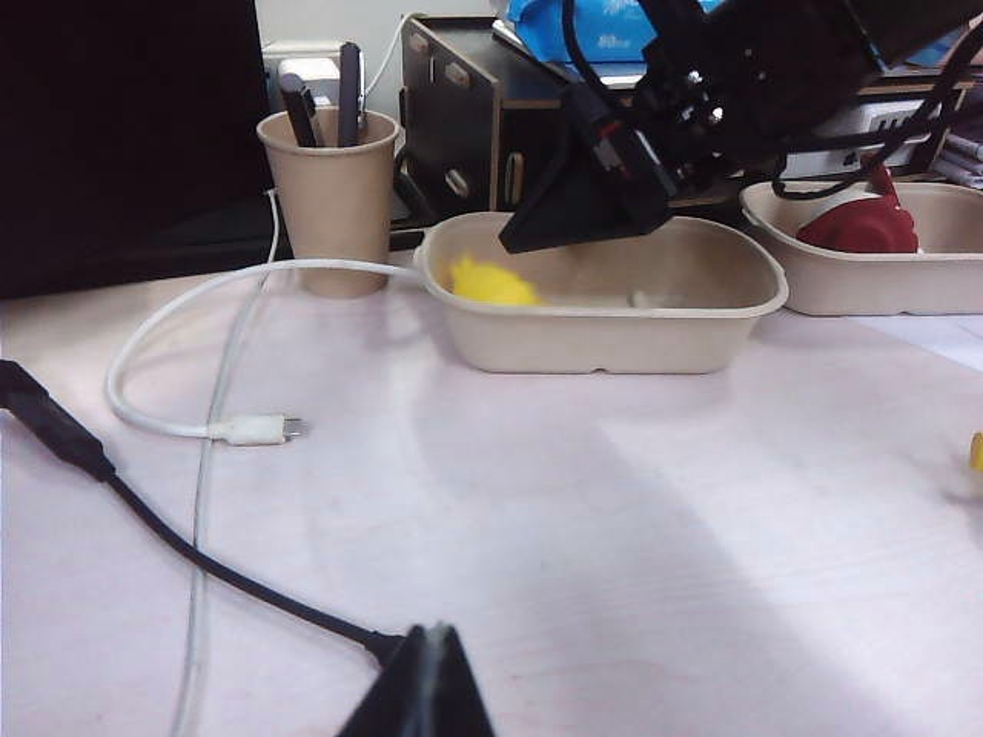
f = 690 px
Input: how much to nudge the hand left or right for the beige pen cup at <332, 191>
Output: 8.3 cm left or so.
Input: By how much should the gripper move forward to bring its tips level with the yellow blob at <486, 283>?
Output: It's 30.0 cm.
